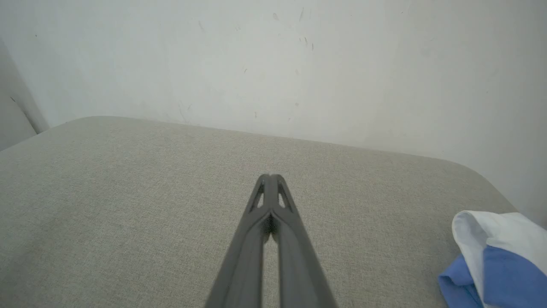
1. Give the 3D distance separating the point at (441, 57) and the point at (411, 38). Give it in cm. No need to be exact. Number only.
9
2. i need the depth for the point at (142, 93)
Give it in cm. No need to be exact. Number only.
72
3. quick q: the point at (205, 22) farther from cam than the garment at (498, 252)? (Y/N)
Y.
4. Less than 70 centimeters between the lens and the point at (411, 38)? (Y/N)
Y.
